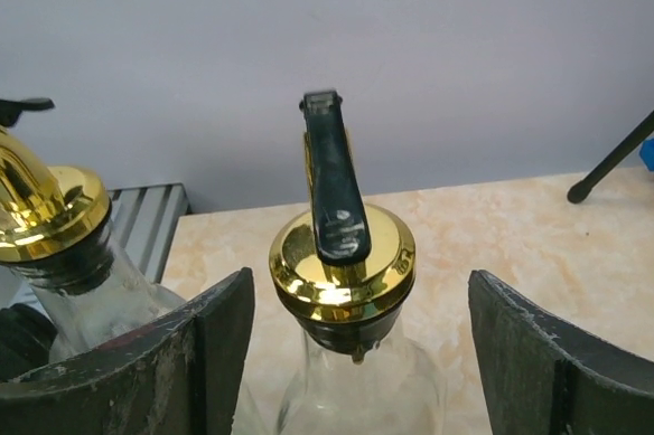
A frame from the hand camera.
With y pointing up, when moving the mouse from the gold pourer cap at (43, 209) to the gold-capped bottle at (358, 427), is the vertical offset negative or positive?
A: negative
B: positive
A
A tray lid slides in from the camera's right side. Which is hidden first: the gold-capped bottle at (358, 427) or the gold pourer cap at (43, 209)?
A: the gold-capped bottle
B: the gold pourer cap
A
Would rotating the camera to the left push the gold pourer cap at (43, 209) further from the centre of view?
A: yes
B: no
B
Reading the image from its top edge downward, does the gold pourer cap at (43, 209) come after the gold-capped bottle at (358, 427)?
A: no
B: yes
A
